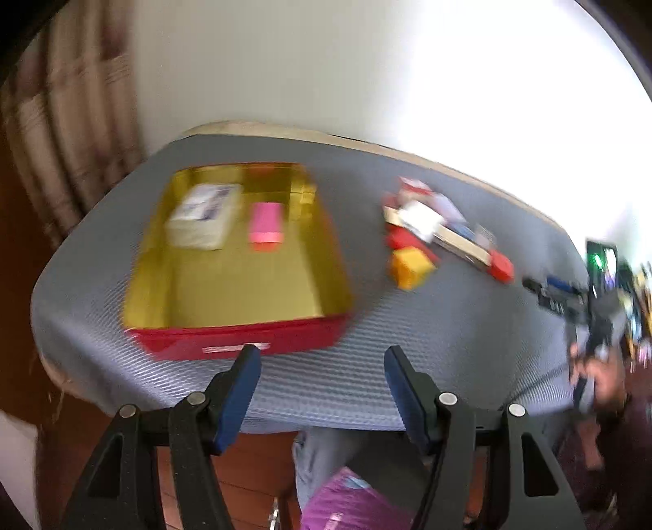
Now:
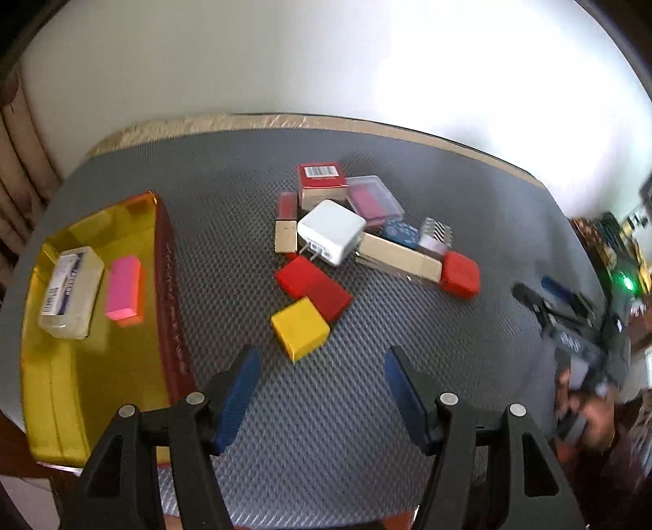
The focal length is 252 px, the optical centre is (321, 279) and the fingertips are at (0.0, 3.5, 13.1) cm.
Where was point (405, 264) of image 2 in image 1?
[468, 249]
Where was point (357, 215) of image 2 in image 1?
[437, 213]
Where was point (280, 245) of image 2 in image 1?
[389, 219]
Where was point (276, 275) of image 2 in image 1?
[387, 238]
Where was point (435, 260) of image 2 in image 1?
[485, 251]
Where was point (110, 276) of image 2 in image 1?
[251, 212]
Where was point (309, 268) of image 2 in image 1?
[410, 236]
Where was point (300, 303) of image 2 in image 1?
[411, 249]
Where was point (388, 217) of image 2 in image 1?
[455, 220]
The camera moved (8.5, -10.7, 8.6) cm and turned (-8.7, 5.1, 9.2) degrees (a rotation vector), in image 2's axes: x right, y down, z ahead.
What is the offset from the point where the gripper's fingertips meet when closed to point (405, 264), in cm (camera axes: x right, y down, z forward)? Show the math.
Match in image 1: (468, 249)
Lens distortion: too large to triangulate
Depth by eye ≈ 22.8 cm
Right of the camera ≈ 8.0 cm
Down from the camera ≈ -1.4 cm
From the fingertips = (right, down, depth) - fingertips = (8.0, -1.4, 22.8) - (0.0, 3.5, 13.1) = (8.0, -4.9, 9.7) cm
Between the fingers? no
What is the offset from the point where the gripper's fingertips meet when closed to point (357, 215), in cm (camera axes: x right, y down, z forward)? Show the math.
Match in image 1: (437, 213)
Lens distortion: too large to triangulate
Depth by eye ≈ 23.4 cm
Right of the camera ≈ 3.4 cm
Down from the camera ≈ -6.1 cm
From the fingertips = (right, down, depth) - fingertips = (3.4, -6.1, 23.4) - (0.0, 3.5, 13.1) = (3.4, -9.6, 10.3) cm
Between the fingers? no
